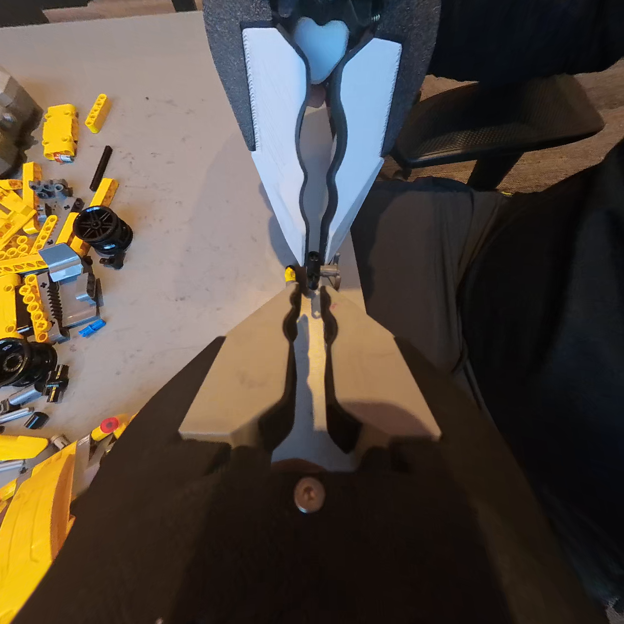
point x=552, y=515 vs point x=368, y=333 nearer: Point x=368, y=333.
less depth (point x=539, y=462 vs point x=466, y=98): Point x=539, y=462.
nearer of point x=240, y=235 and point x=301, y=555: Point x=301, y=555.
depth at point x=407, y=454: 6.0 centimetres.
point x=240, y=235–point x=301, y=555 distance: 20.4 centimetres.
